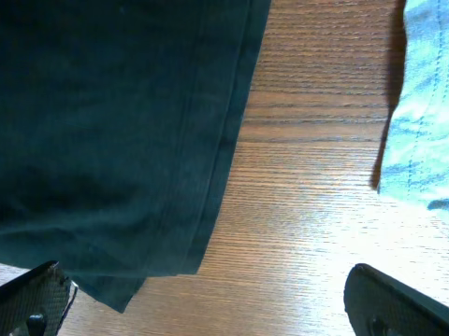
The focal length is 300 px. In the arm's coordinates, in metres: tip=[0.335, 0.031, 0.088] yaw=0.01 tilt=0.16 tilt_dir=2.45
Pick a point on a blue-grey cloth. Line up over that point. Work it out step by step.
Blue-grey cloth: at (444, 169)
Where the gripper would land: (226, 174)
Error right in the image ~ 0.119 m
Error up in the image ~ 0.011 m
Image right, in the arm's axes = (cos(yaw), sin(yaw)) = (cos(0.01), sin(0.01)) = (1.000, 0.010)
Image up, in the arm's axes = (-sin(yaw), cos(yaw)) = (-0.010, 1.000)
Move = error right * image right + error up * image up = 0.119 * (1.000, 0.010) + 0.011 * (-0.010, 1.000) = (0.119, 0.012) m
Goal = tip + move = (0.335, 0.031) + (0.119, 0.012) = (0.454, 0.043) m
Distance to move = sqrt(0.119**2 + 0.012**2) = 0.120 m
Lined up already (within 0.02 m)? 0.120 >= 0.02, so no
